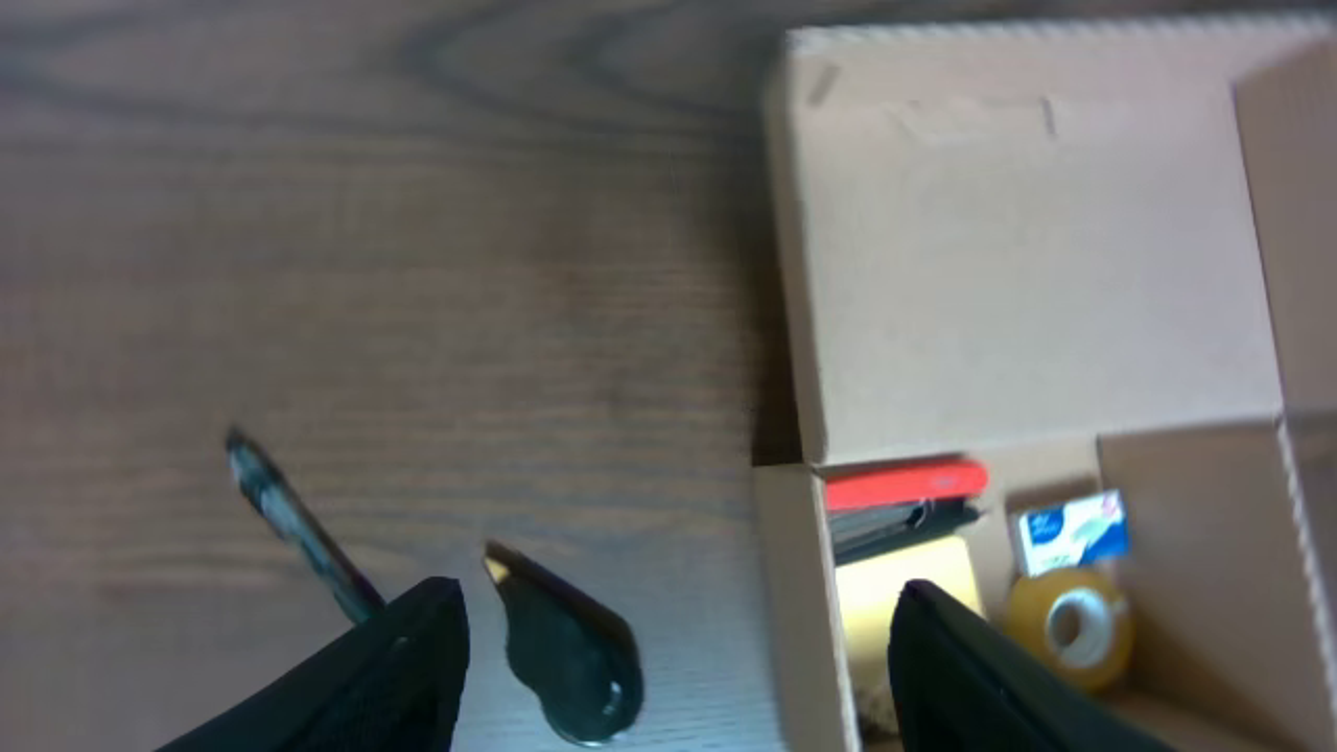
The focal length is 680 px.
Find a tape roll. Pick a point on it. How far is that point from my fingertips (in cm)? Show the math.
Where the fingertips would meet: pixel (667, 616), depth ≈ 9.5 cm
Tape roll: pixel (1070, 619), depth ≈ 33.0 cm
Forward = object depth − fingertip depth = 33.0 − 9.5 = 23.5 cm
Right of the fingertips ≈ 19.5 cm
Down from the fingertips ≈ 8.5 cm
Distance = √(forward² + right² + down²) = √(23.5² + 19.5² + 8.5²) = 31.7 cm
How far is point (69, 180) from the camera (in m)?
0.316
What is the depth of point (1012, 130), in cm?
25.7
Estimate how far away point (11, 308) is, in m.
0.306
